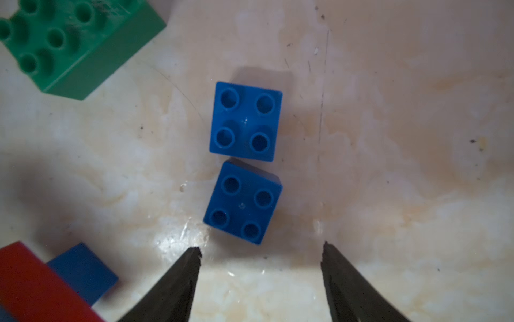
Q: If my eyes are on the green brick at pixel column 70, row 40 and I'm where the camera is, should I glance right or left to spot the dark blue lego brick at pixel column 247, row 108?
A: right
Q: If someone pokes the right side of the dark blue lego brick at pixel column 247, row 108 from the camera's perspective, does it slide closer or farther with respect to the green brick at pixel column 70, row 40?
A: closer
